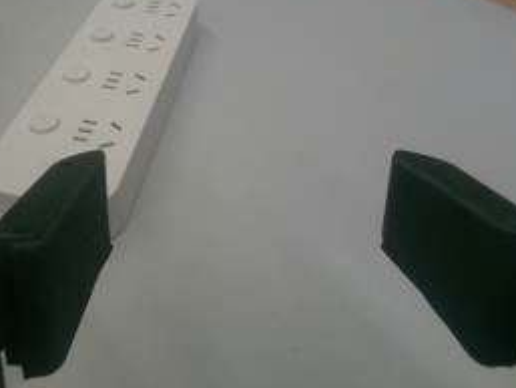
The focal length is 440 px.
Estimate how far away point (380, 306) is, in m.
0.20
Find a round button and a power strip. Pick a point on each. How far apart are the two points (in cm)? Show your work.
Round button: at (47, 119), depth ~ 22.8 cm
Power strip: at (99, 103), depth ~ 24.1 cm
Gap in the image plane ~ 2.6 cm
Depth gap = 24.1 - 22.8 = 1.3 cm
Total distance = sqrt(gap in the image plane**2 + depth gap**2) = sqrt(2.6**2 + 1.3**2) = 2.9 cm
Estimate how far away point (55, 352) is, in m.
0.07
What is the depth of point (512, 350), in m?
0.07
